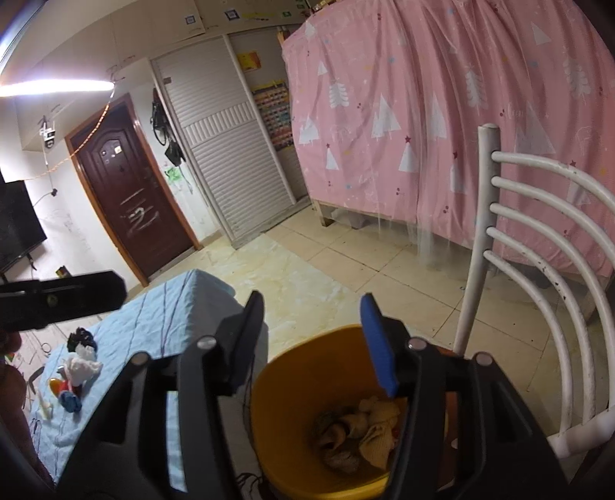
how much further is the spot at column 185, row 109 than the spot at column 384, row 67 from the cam 26.8 in
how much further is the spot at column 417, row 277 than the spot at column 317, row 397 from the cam 31.7 in
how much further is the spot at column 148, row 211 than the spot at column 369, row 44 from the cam 51.5 in
